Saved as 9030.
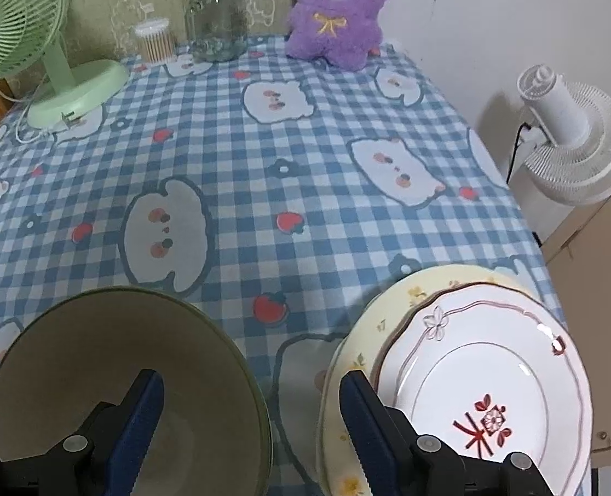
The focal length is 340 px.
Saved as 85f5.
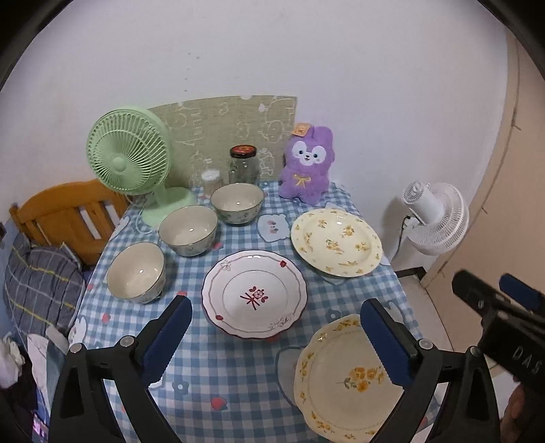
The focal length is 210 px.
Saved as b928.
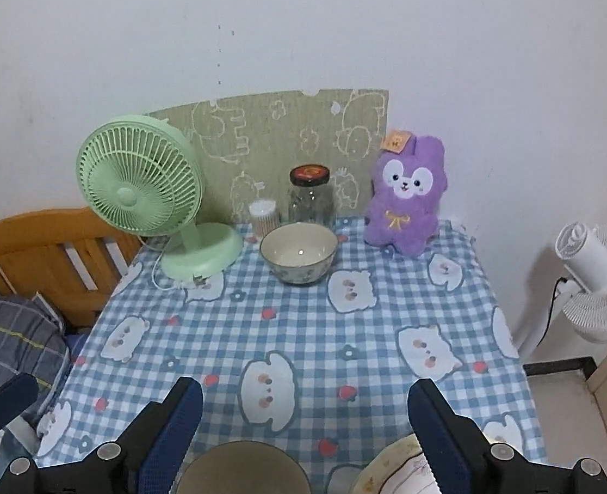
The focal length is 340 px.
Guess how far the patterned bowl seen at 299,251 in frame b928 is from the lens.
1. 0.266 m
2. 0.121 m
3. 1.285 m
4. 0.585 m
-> 4.
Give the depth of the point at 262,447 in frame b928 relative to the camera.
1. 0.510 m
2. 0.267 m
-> 2.
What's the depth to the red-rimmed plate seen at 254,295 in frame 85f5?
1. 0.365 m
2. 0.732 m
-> 1.
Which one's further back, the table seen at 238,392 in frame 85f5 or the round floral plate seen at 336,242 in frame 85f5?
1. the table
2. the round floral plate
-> 2.
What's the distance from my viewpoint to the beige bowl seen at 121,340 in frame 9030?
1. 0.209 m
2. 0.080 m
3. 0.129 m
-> 3.
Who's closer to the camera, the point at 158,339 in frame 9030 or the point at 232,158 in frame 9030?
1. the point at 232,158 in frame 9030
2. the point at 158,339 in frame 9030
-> 2.
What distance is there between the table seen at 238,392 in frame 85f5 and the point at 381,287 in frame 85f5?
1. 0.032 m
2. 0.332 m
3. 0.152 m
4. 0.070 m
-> 2.
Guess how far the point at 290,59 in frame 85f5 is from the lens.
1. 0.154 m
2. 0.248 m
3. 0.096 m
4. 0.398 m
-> 4.
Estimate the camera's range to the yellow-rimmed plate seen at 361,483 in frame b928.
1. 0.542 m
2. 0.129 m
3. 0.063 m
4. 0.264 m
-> 4.
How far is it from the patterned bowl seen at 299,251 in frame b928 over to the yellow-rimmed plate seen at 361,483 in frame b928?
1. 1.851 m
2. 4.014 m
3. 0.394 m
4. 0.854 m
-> 3.
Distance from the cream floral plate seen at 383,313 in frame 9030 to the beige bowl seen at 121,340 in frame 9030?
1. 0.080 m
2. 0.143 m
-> 2.
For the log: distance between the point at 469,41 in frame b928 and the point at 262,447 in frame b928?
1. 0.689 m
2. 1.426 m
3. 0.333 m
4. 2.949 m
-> 1.
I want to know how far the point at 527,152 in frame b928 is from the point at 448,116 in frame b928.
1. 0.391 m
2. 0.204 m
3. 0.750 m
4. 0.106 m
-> 2.
